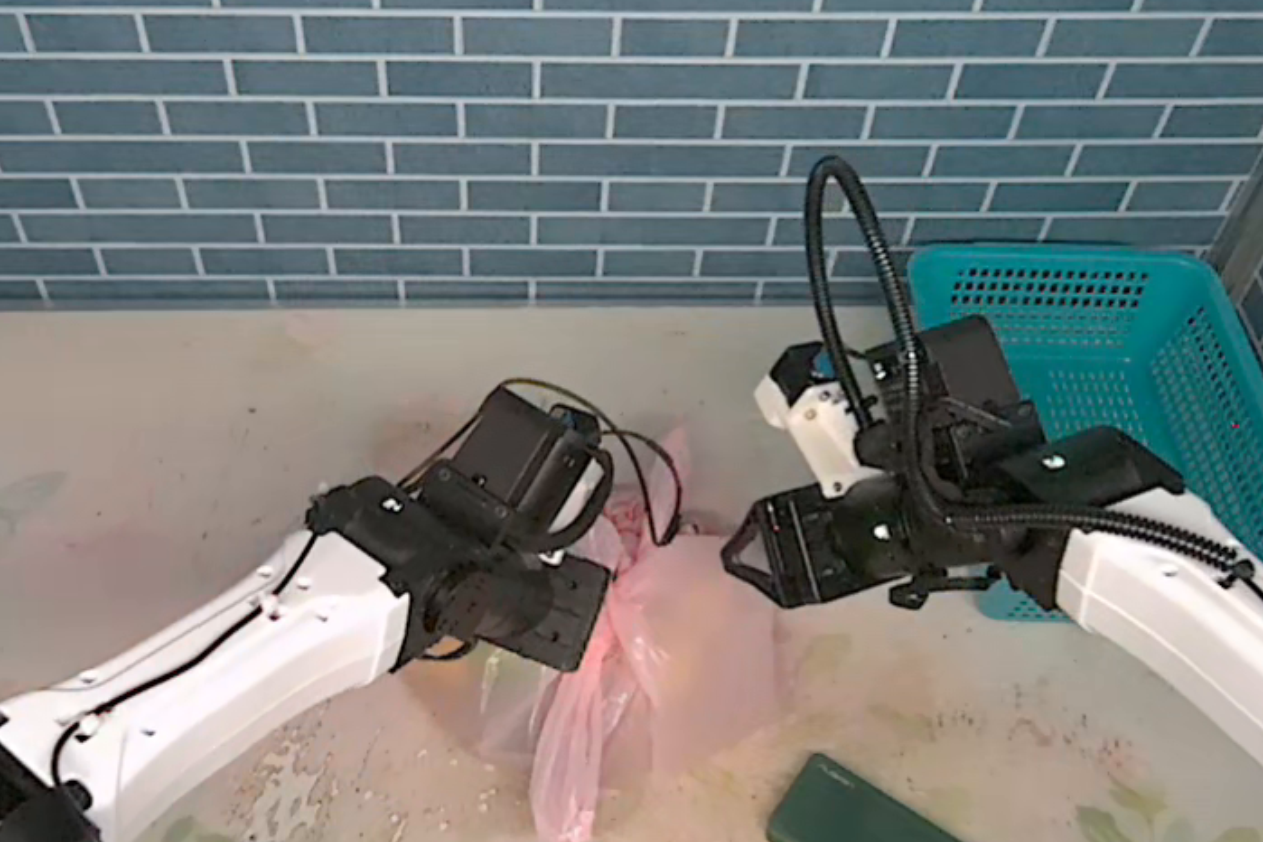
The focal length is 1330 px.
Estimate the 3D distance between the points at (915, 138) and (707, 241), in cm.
20.3
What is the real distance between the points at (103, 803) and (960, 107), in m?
0.915
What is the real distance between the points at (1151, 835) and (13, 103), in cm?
103.9
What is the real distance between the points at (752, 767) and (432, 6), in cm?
62.3
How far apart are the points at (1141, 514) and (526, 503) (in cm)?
28.7
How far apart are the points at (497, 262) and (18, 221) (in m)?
0.438
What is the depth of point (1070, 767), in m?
0.953
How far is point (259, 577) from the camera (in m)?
0.572
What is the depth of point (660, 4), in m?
1.033
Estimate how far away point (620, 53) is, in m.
1.072
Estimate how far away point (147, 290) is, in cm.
127.4
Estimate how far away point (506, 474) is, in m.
0.667
